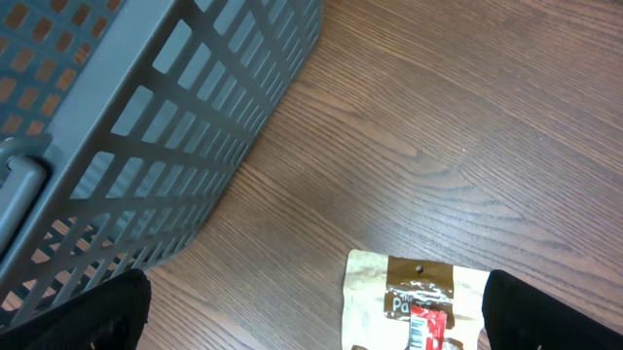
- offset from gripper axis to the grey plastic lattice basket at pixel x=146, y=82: left: 3.0 in and up: 1.9 in
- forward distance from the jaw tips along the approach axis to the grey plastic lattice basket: 3.0 in
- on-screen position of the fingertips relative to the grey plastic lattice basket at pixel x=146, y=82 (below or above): below
